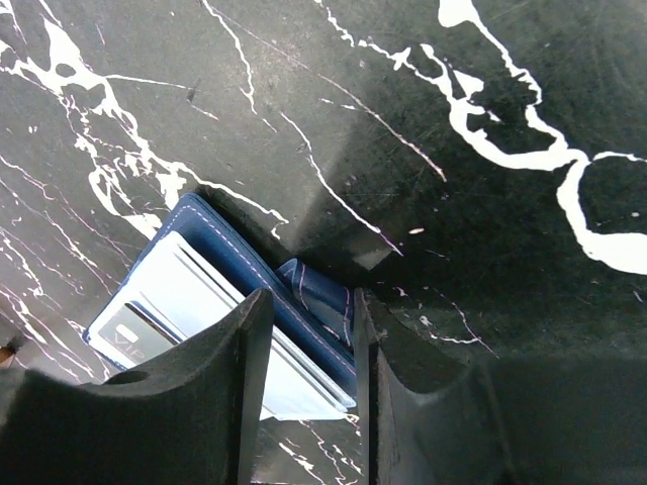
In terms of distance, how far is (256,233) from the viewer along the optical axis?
0.155 meters

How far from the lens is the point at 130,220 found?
18.3 centimetres

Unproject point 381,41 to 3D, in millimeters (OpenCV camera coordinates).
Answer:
(13, -45, 98)

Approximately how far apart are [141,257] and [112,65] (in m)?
0.074

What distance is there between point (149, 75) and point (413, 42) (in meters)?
0.081

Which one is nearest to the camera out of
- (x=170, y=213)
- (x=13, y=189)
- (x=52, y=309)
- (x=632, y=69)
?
(x=632, y=69)

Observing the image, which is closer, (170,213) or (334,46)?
(334,46)

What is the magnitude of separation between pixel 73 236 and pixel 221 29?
0.484 ft

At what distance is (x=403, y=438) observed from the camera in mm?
56

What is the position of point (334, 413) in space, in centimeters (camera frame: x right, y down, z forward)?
(0.4, 6.6, 16.8)

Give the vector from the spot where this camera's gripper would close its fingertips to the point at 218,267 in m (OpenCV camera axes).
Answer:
(-0.033, -0.010, 0.007)

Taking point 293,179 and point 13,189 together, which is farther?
point 13,189

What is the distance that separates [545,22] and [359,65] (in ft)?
0.130

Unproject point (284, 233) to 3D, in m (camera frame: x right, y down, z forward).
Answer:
(-0.013, -0.003, 0.149)

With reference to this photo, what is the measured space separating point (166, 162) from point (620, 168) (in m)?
0.133

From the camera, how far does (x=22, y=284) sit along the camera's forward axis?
10.98 inches

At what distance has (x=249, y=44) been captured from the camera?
11.2 cm

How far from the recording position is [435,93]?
99 millimetres

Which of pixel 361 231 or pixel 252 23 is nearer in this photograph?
pixel 252 23

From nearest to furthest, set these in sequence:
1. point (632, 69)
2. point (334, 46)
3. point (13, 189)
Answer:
point (632, 69) < point (334, 46) < point (13, 189)

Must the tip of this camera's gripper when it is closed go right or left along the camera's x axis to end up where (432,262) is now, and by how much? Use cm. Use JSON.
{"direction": "right", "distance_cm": 3.7}

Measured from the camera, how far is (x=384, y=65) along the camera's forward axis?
0.100 metres

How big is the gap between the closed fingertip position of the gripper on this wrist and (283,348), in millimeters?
22

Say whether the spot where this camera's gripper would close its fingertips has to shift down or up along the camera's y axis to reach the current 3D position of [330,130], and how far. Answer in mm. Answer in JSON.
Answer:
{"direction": "up", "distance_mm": 49}

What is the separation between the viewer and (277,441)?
0.259 m

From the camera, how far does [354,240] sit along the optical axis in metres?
0.137

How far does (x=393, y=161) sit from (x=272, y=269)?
68 millimetres
